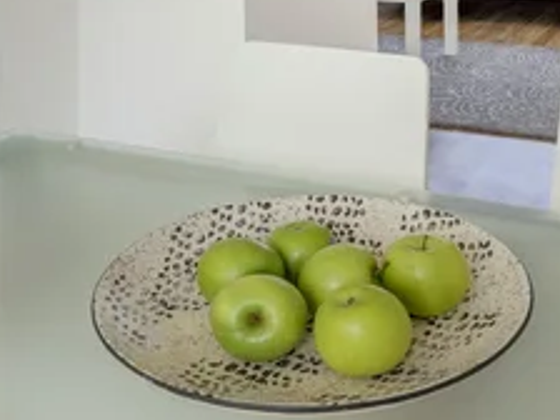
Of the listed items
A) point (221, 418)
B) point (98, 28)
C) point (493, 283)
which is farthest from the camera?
point (98, 28)

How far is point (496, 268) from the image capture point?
104 centimetres

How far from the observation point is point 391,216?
3.78 ft

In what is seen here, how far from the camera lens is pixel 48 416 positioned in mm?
839

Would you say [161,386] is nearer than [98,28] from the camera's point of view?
Yes

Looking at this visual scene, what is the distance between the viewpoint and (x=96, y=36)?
9.64ft

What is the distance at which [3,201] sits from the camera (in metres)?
1.40

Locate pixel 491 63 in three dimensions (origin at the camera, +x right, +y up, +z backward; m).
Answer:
(1.14, 0.79, -5.66)

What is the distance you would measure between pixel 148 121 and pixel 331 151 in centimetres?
154

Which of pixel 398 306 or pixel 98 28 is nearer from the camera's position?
pixel 398 306

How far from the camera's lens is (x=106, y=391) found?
0.88 meters

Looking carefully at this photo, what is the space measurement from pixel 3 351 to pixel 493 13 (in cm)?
680

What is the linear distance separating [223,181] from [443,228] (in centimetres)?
42

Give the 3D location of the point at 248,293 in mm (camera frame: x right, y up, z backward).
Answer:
(-26, -67, -855)

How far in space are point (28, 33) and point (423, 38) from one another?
417cm

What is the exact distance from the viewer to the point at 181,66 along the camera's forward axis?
10.5ft

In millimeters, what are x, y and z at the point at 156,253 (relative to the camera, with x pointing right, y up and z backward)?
(-129, -45, -1090)

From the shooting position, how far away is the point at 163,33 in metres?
3.11

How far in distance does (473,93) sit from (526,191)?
57.8 inches

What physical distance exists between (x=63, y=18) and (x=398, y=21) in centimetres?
444

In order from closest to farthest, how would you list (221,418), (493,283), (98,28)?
(221,418), (493,283), (98,28)

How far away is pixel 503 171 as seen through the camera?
3.83 meters

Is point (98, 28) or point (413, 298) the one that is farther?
point (98, 28)
